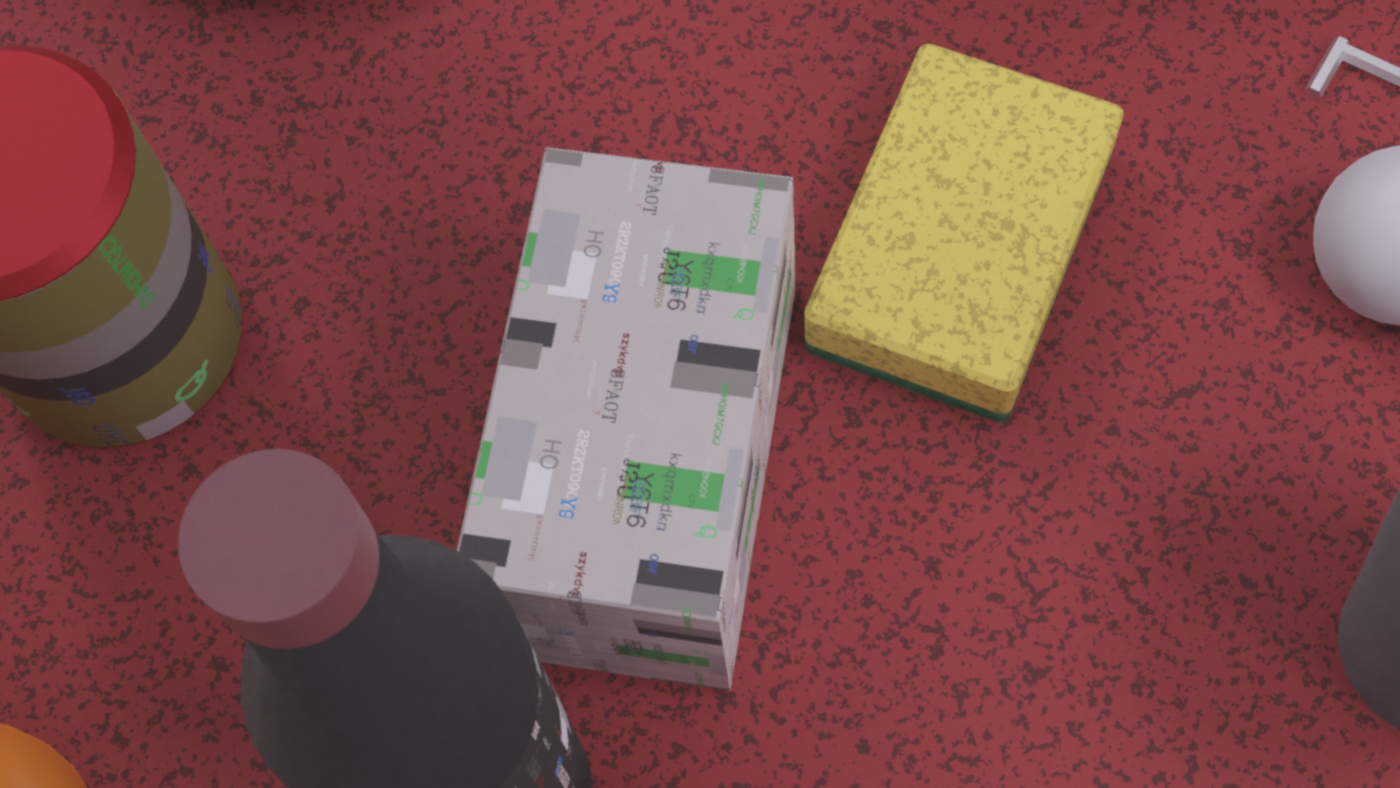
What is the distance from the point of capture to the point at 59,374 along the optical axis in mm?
526

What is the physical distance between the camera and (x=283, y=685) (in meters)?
0.367

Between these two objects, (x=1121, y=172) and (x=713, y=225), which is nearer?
(x=713, y=225)

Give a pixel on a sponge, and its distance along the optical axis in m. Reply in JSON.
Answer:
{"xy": [962, 232], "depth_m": 0.564}

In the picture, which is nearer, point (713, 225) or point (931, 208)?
point (713, 225)

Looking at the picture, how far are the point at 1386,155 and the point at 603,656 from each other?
0.848ft

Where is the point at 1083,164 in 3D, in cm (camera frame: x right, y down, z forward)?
(11.2, -6.7, 57.0)

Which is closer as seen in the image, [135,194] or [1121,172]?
[135,194]

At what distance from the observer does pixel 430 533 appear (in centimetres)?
56.7

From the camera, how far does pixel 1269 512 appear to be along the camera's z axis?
0.556 m

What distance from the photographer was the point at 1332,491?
55.7 cm

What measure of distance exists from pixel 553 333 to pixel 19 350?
0.139m

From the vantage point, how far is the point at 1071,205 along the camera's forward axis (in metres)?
0.565

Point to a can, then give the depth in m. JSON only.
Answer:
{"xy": [100, 266], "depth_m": 0.494}

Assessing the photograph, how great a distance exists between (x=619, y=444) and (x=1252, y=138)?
235 millimetres

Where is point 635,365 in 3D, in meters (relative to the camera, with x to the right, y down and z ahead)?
(-0.017, -0.007, 0.504)

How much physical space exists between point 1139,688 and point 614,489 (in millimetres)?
161

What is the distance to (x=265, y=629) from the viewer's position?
32.2 centimetres

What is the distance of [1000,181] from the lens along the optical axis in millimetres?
569
